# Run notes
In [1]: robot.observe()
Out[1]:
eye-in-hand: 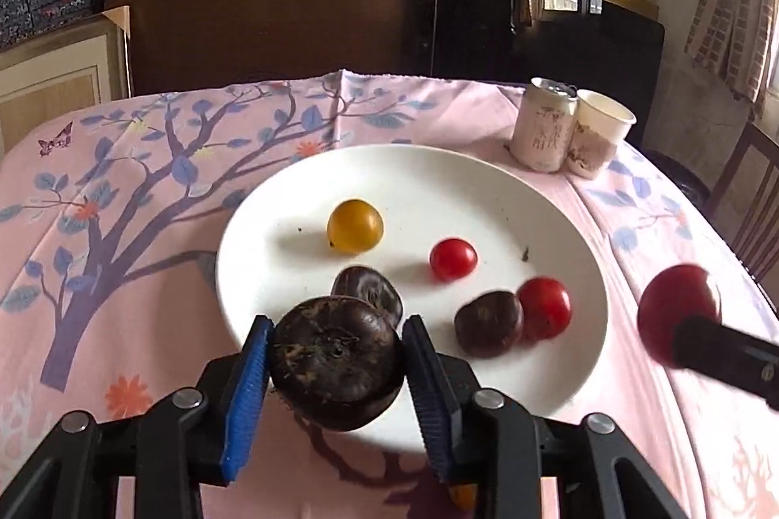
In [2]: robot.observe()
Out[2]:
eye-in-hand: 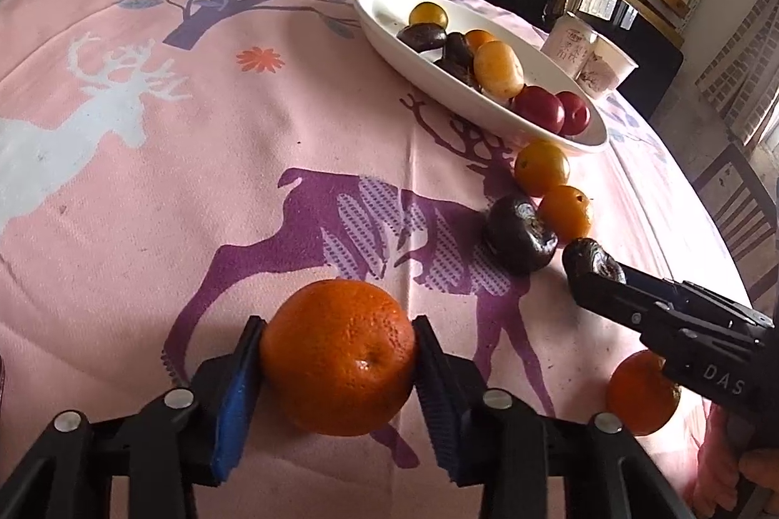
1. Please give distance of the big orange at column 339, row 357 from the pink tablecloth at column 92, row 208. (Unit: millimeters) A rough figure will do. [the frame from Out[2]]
About 117 mm
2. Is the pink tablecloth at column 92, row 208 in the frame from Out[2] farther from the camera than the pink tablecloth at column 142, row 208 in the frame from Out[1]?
No
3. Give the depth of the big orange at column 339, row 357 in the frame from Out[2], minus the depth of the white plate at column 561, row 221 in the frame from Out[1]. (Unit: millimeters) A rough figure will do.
-170 mm
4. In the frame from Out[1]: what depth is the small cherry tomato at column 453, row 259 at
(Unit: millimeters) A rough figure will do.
About 235 mm
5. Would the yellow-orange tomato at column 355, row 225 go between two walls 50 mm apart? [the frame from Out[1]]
Yes
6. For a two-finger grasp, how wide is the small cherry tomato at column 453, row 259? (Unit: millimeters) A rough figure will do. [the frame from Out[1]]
About 32 mm
